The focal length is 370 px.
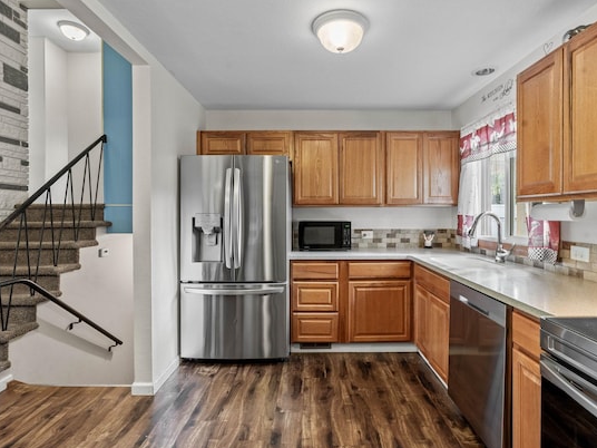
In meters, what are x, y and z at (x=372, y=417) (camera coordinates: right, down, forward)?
(0.47, 1.23, 2.33)

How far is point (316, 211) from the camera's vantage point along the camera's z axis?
4.05 meters

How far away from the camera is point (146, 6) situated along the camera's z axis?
6.73 ft

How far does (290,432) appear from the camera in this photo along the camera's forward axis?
2.19 metres

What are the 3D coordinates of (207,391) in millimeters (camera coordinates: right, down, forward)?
(-660, 1227, 2752)

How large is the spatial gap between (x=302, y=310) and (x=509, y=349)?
1999 mm

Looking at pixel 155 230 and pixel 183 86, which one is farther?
pixel 183 86

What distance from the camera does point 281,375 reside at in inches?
119

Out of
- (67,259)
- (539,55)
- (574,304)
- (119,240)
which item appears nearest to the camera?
(574,304)

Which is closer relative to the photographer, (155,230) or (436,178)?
(155,230)

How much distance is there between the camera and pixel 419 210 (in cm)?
403

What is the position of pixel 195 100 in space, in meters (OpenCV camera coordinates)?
(-1.02, -1.23, 3.72)

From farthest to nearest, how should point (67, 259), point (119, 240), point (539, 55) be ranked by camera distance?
point (119, 240) > point (67, 259) > point (539, 55)

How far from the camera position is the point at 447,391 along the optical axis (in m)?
2.55

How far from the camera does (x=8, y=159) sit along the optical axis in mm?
3156

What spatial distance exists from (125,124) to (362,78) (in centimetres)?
208

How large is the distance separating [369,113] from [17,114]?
3256 mm

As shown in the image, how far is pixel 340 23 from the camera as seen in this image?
2062mm

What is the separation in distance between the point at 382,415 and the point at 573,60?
7.37 ft

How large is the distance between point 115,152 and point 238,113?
1387 mm

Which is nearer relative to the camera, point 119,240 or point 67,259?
point 67,259

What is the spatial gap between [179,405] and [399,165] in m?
2.82

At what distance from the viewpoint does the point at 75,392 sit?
277cm
